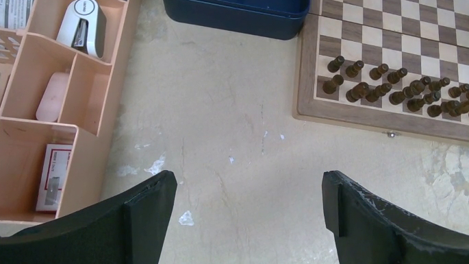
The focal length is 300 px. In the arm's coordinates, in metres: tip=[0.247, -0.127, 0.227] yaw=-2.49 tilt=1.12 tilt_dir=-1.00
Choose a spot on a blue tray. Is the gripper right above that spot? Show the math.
Blue tray: pixel (266, 12)
Where the gripper would land: (229, 197)
Offset right in the image ≈ 0.034 m
Offset up in the image ≈ 0.216 m
Image right, in the arm's axes = (cos(yaw), sin(yaw)) = (cos(-2.49), sin(-2.49)) = (-0.795, -0.606)
Image up, in the arm's axes = (-sin(yaw), cos(yaw)) = (0.606, -0.795)
Move = offset right × image right + offset up × image up = 0.034 × (-0.795, -0.606) + 0.216 × (0.606, -0.795) = (0.104, -0.192) m
Target = tip + move = (0.247, -0.127) + (0.104, -0.192) = (0.351, -0.319) m
Length of the move = √(0.104² + (-0.192)²) = 0.218 m
Lined up (within 0.02 m)? 0.218 ≥ 0.02, so no
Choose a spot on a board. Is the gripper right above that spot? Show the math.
Board: pixel (395, 16)
Where the gripper would land: (229, 197)
Offset right in the image ≈ 0.229 m
Offset up in the image ≈ 0.258 m
Image right, in the arm's axes = (cos(yaw), sin(yaw)) = (cos(-2.49), sin(-2.49)) = (-0.795, -0.606)
Image up, in the arm's axes = (-sin(yaw), cos(yaw)) = (0.606, -0.795)
Move = offset right × image right + offset up × image up = 0.229 × (-0.795, -0.606) + 0.258 × (0.606, -0.795) = (-0.026, -0.344) m
Target = tip + move = (0.247, -0.127) + (-0.026, -0.344) = (0.221, -0.471) m
Length of the move = √((-0.026)² + (-0.344)²) = 0.345 m
Lined up (within 0.02 m)? 0.345 ≥ 0.02, so no
